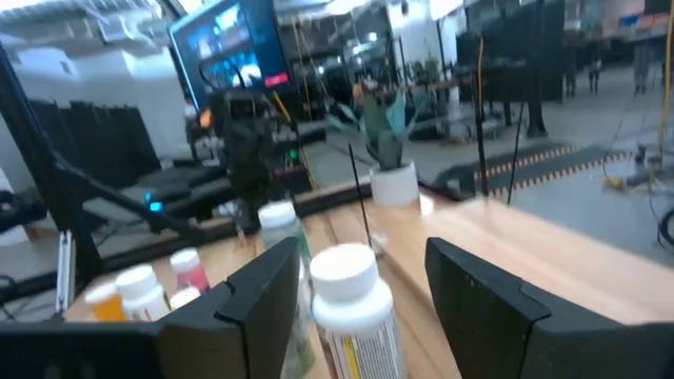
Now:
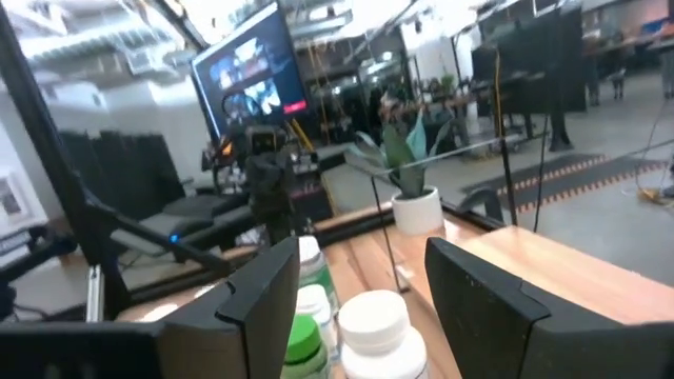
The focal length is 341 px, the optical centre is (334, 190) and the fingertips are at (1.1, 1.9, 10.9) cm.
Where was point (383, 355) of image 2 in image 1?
[351, 302]
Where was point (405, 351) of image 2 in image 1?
[373, 300]
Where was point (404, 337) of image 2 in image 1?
[372, 287]
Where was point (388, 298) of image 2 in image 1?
[356, 250]
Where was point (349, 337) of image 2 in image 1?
[319, 285]
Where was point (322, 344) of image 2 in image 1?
[297, 304]
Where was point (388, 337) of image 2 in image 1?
[356, 285]
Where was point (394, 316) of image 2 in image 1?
[362, 266]
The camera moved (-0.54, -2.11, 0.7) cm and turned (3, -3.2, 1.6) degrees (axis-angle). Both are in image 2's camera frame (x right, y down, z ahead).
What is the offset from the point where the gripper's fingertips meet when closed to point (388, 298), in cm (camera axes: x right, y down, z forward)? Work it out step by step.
Match in image 1: (356, 250)
Lens distortion: small
Corrected for the turn = (356, 250) rotated by (-3, 3.2, -1.6) degrees = (378, 268)
Disparity in y = 268 - 298 = -30 px
Pixels from centre = 268 - 190 = 78 px
Depth = (focal length · move down - pixels from centre · move ahead) / disparity = (341 · (-2.11) - 78 · 0.7) / (-30) = (-719.51 - 54.6) / (-30) = -774.11 / (-30) = 25.8 cm
Right of the camera = (x - centre x) · depth / focal length = (388 - 334) · 25.8 / 341 = 4.1 cm
Down from the camera = (y - centre y) · depth / focal length = (298 - 190) · 25.8 / 341 = 8.2 cm
From the fingertips = (right, down, depth) - fingertips = (4.1, 8.2, 25.8) - (1.1, 1.9, 10.9) = (3.0, 6.3, 14.9) cm
Between the fingers? no
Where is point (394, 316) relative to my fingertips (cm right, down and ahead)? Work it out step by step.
Match in image 1: (362, 266)
Lens distortion: small
Corrected for the turn = (362, 266) rotated by (-3, 3.2, -1.6) degrees = (384, 284)
Disparity in y = 284 - 316 = -32 px
Pixels from centre = 284 - 190 = 94 px
Depth = (focal length · move down - pixels from centre · move ahead) / disparity = (341 · (-2.11) - 94 · 0.7) / (-32) = (-719.51 - 65.8) / (-32) = -785.31 / (-32) = 24.5 cm
Right of the camera = (x - centre x) · depth / focal length = (394 - 334) · 24.5 / 341 = 4.3 cm
Down from the camera = (y - centre y) · depth / focal length = (316 - 190) · 24.5 / 341 = 9.1 cm
From the fingertips = (right, down, depth) - fingertips = (4.3, 9.1, 24.5) - (1.1, 1.9, 10.9) = (3.2, 7.2, 13.6) cm
Between the fingers? no
